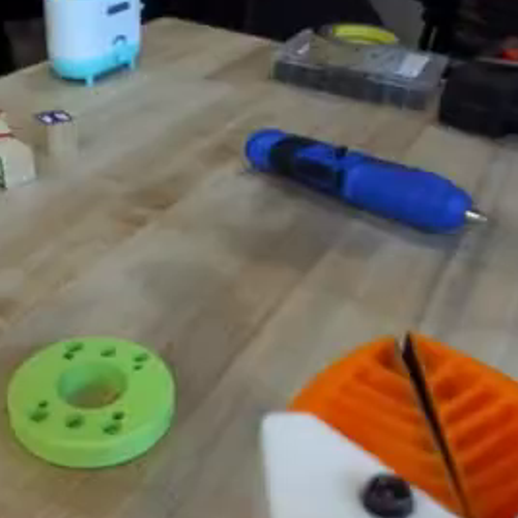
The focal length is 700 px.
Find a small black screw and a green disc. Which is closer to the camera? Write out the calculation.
Small black screw: pixel (387, 499), depth ≈ 11.1 cm
Green disc: pixel (91, 389), depth ≈ 40.0 cm
Compare the depths: 11.1 < 40.0
Closer to the camera: small black screw
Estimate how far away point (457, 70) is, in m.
0.759
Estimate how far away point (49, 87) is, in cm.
78.0
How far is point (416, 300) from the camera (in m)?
0.506
